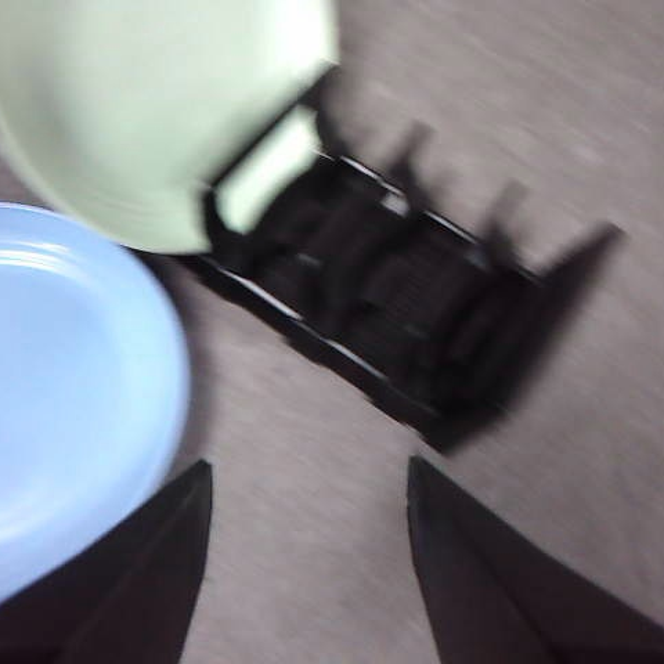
Moving the green plate at pixel x=118, y=103 which way, right or left, would make it less off-centre in the picture?
A) left
B) right

B

After flipping this image so left swaps with right, is the blue plate at pixel x=25, y=365 on the left or right?
A) right
B) left

A

